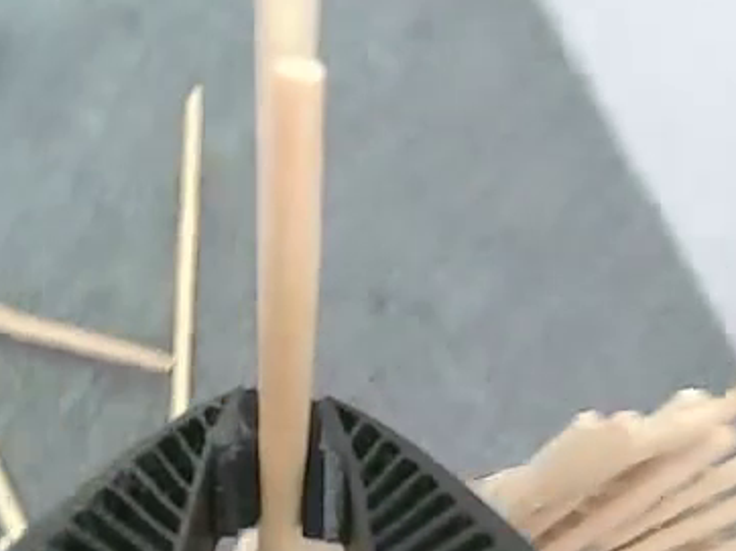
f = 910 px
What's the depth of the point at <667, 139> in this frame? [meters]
0.464 m
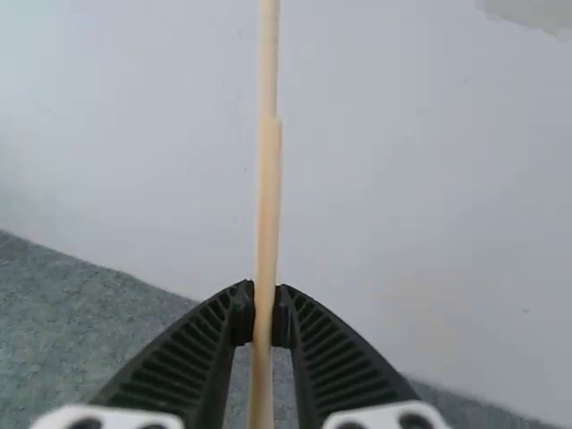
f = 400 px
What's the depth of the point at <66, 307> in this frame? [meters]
0.424 m
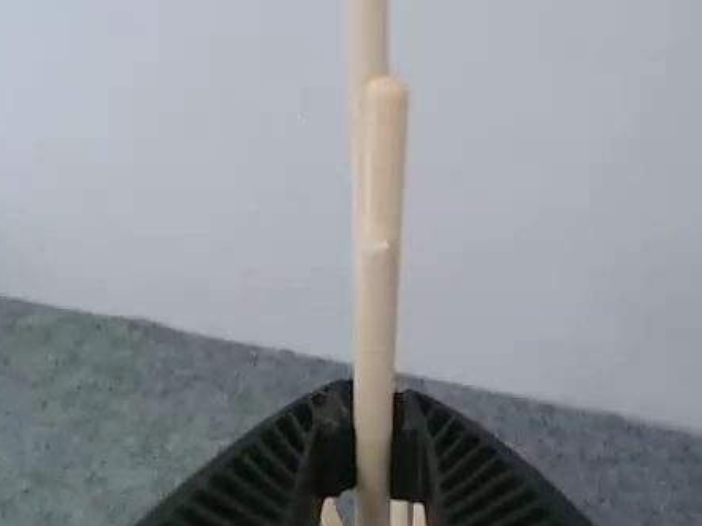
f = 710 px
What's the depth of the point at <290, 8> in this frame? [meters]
0.343 m
